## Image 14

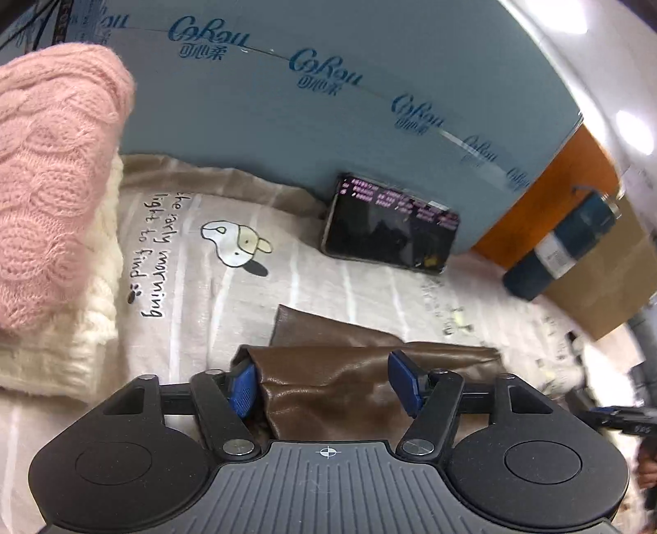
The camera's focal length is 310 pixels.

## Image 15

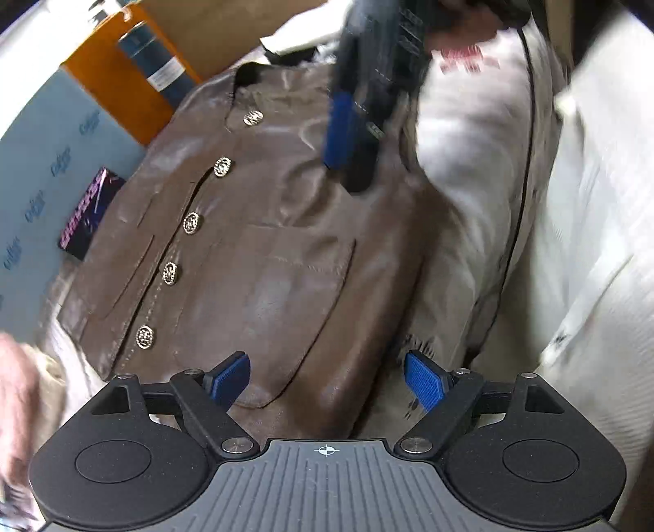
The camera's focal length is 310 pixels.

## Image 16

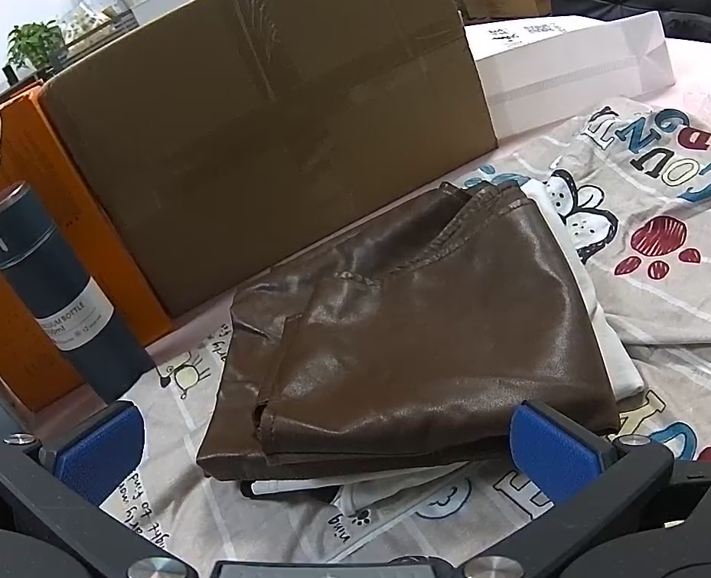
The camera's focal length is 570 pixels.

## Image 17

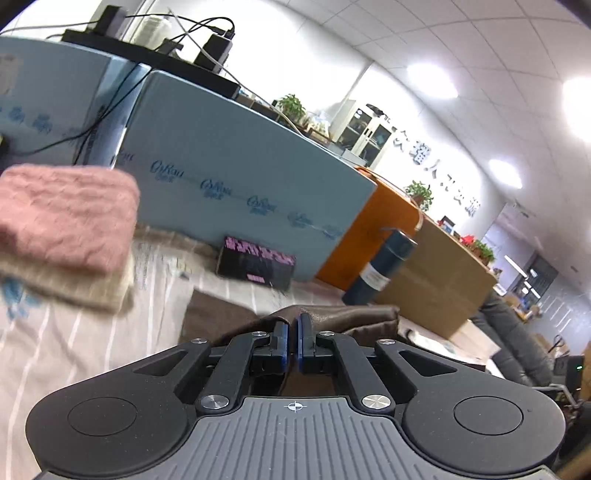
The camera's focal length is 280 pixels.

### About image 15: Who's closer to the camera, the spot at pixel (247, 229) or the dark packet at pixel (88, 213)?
the spot at pixel (247, 229)

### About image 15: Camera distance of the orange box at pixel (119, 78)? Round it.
approximately 39 centimeters

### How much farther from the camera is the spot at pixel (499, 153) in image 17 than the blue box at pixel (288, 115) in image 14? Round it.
314 centimeters

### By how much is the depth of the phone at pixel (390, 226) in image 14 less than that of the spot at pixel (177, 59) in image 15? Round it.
12 centimeters

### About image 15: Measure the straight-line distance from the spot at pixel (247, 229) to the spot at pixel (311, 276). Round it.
approximately 8 centimeters

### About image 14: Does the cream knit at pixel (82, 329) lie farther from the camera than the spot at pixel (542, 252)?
nope

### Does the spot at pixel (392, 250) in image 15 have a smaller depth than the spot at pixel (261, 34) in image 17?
yep

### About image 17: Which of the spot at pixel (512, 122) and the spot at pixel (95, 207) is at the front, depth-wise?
the spot at pixel (95, 207)

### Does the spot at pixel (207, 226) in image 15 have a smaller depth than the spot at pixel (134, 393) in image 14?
nope

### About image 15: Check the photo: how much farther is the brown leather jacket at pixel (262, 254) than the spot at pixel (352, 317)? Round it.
approximately 5 centimeters

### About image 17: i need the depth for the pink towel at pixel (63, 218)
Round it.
approximately 23 centimeters

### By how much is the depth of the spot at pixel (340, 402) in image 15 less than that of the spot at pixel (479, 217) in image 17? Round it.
503 centimeters

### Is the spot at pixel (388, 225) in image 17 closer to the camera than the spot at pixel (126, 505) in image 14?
nope

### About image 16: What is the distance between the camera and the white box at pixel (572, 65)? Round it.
approximately 60 centimeters

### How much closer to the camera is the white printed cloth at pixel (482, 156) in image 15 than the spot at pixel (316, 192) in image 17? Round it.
31 centimeters

